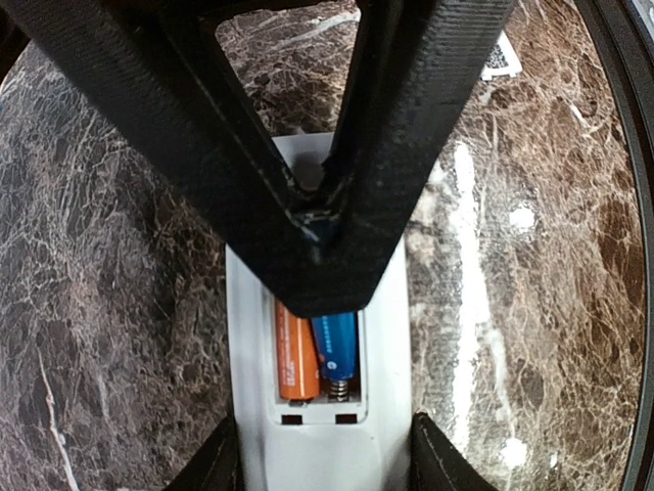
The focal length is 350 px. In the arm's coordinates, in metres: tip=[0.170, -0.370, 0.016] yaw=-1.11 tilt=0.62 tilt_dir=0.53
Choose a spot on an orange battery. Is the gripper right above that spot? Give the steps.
Orange battery: at (296, 350)
Spot straight below the gripper: (326, 432)
Gap right in the image: about -0.007 m
Gap up in the image: about 0.027 m
Image right, in the arm's axes = (cos(yaw), sin(yaw)) = (cos(-1.11), sin(-1.11)) = (0.445, -0.896)
Image up, in the arm's axes = (-sin(yaw), cos(yaw)) = (0.896, 0.445)
Move = gap right * image right + gap up * image up = -0.007 * (0.445, -0.896) + 0.027 * (0.896, 0.445) = (0.021, 0.018) m
Goal = tip + move = (0.170, -0.370) + (0.021, 0.018) = (0.191, -0.352) m
Distance to move = sqrt(0.021^2 + 0.018^2) = 0.028 m
Lined up (within 0.02 m)? 0.028 >= 0.02, so no
